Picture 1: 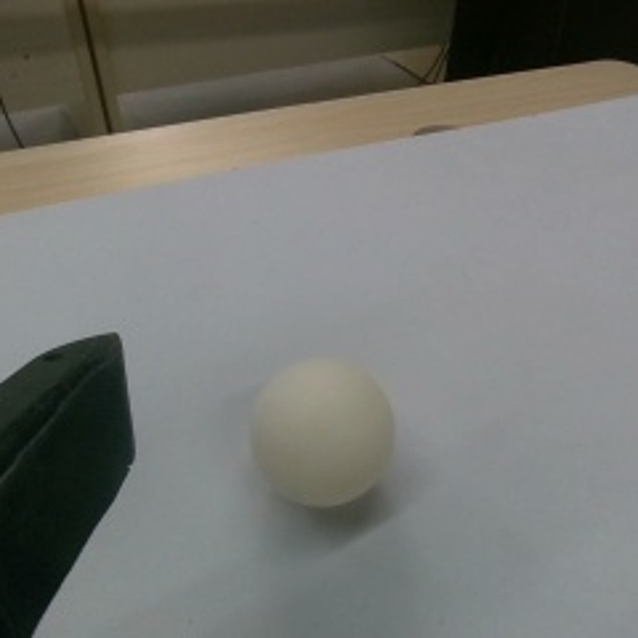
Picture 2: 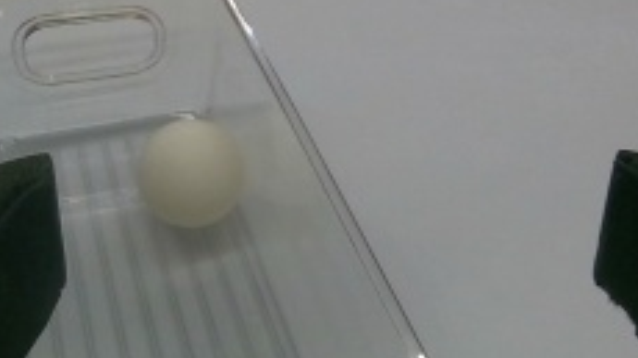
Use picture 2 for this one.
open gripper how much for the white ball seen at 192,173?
roughly 38 millimetres
